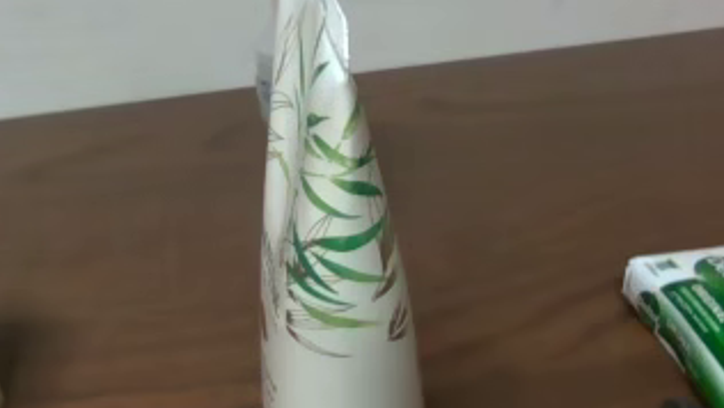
Q1. What is the distance between the camera and point (521, 257)?
A1. 40.2 centimetres

Q2. What is the distance between the camera and point (230, 81)?
A2. 58.9 centimetres

Q3. What is the distance between the camera and point (374, 207)?
A3. 16.4 centimetres

Q4. What is the distance between the camera and point (21, 184)?
A4. 48.7 centimetres

